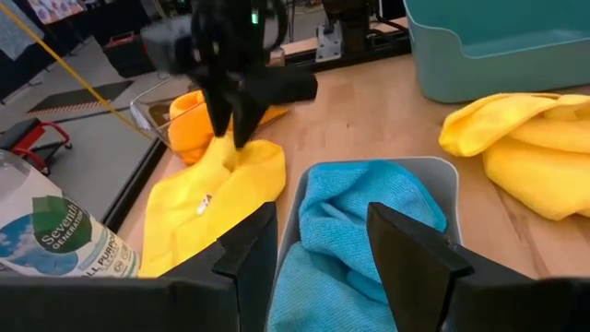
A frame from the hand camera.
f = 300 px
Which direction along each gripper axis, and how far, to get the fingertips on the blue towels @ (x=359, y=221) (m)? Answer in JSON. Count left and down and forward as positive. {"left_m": -0.039, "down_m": 0.066, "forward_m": 0.115}
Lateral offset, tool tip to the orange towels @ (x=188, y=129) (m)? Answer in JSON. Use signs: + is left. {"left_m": 0.176}
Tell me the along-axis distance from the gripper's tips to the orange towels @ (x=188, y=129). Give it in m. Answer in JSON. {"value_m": 0.347}
